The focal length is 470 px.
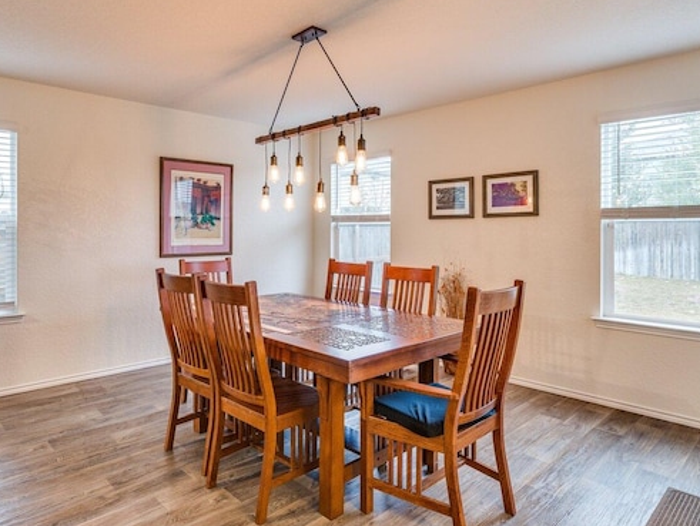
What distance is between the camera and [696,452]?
2.88 meters

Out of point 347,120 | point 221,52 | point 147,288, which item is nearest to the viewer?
point 347,120

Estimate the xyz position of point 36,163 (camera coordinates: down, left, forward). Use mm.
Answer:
(-794, 2494, 3508)

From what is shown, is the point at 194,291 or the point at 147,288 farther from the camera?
the point at 147,288

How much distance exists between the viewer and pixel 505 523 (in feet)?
7.10

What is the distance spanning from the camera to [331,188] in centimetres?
545

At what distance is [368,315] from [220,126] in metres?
2.87

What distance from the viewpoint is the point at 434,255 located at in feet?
14.9

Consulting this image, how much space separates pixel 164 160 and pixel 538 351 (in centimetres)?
369

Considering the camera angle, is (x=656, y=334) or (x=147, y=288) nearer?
(x=656, y=334)

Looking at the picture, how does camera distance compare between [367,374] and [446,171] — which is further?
[446,171]

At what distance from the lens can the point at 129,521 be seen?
208 cm

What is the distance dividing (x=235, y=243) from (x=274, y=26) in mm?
2732

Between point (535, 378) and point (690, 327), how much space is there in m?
1.16

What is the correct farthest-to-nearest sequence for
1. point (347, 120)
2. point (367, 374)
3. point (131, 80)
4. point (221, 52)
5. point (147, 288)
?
point (147, 288) > point (131, 80) > point (221, 52) > point (347, 120) > point (367, 374)

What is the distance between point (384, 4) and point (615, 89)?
2020 mm

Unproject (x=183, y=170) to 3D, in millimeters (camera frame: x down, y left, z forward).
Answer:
(-906, 1626, 4384)

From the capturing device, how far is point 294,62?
3.09 m

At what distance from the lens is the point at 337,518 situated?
2.15 metres

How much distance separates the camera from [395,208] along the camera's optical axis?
480 cm

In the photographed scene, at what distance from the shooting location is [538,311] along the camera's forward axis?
12.8ft

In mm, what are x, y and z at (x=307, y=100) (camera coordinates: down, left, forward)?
(-1462, 388, 4073)

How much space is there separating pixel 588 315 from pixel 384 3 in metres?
2.68
